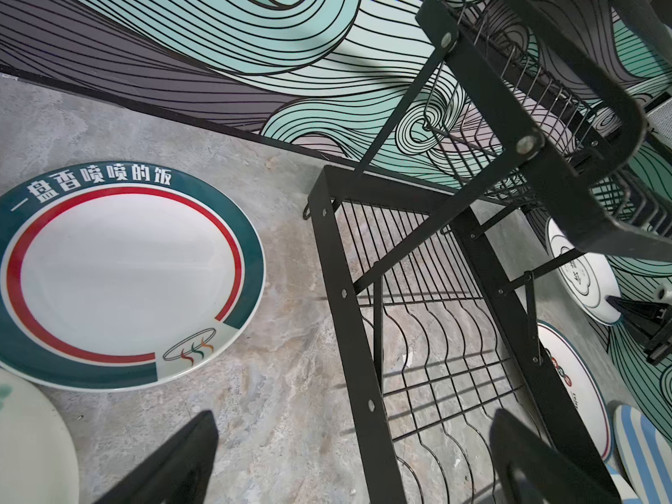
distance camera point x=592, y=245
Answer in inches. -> 4.9 in
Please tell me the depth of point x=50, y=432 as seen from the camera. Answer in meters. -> 0.186 m
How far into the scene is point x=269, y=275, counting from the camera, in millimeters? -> 311 mm
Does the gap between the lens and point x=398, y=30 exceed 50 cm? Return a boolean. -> False
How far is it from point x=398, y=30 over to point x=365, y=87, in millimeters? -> 79 mm
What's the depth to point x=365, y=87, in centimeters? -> 42.8 cm
